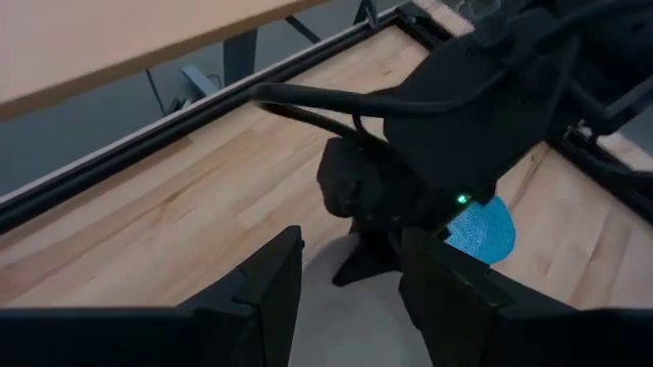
- how far till the fingertips are even with the small blue bowl seen at (482, 228)
Use mm. Roughly is fine. Just the number.
= 303
- left/right distance from the fingertips to the small blue bowl seen at (482, 228)
Use mm. Roughly is fine. Just the number. Positive means right.
= 196
